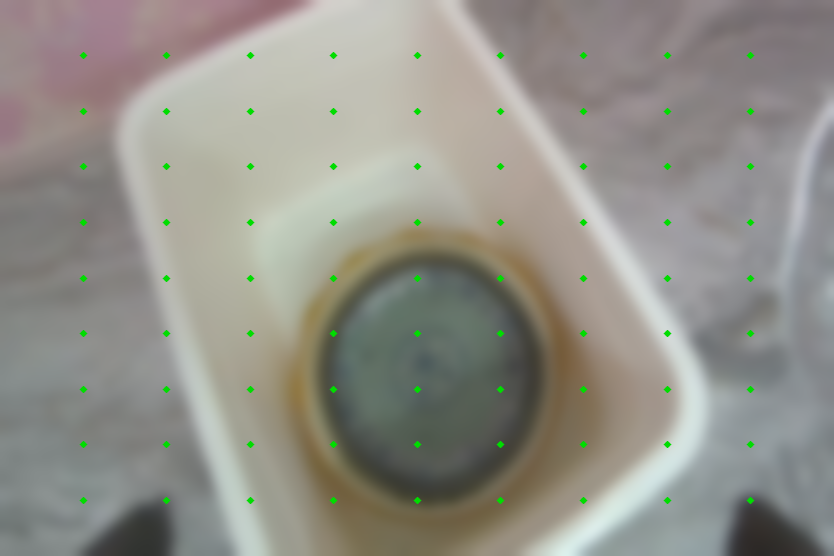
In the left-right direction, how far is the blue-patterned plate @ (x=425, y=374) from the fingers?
Left 1.3 cm
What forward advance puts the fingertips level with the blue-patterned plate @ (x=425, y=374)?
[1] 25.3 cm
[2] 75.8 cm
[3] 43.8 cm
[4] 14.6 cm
[1] 25.3 cm
